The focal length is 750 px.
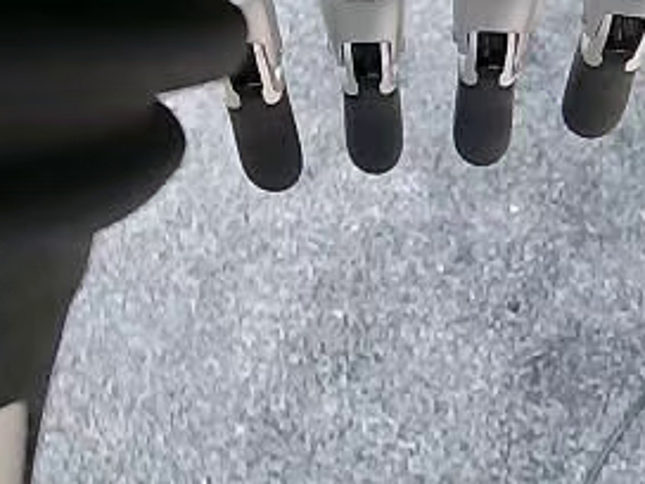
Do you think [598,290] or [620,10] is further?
[598,290]

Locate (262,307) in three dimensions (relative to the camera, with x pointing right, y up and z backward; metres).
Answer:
(-0.048, -0.056, -0.629)

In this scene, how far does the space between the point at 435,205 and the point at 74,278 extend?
2.010 ft

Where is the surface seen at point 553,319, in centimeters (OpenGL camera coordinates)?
(19.8, -6.6, -61.1)

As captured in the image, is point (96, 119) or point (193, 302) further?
point (193, 302)

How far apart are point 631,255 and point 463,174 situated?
16.7cm

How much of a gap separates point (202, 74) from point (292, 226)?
0.59 m

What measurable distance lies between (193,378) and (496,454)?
0.25m

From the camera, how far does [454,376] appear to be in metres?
0.59

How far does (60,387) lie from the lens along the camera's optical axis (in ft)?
2.00

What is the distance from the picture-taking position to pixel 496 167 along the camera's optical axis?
67.9 cm

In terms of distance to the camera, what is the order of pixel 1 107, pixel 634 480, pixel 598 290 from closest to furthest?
pixel 1 107, pixel 634 480, pixel 598 290

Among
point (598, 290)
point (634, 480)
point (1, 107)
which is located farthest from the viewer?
point (598, 290)

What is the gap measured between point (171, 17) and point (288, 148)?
5.00 inches

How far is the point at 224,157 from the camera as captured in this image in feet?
2.28

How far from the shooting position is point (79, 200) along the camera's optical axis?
2.38 inches

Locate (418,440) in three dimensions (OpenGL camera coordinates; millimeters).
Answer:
(77, -157, -572)

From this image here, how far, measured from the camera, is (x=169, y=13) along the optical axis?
65mm

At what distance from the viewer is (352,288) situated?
633 millimetres

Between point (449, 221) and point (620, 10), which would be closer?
point (620, 10)

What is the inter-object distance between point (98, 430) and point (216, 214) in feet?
0.67

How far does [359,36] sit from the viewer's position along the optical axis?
156 millimetres

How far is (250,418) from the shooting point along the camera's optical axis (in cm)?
58.7
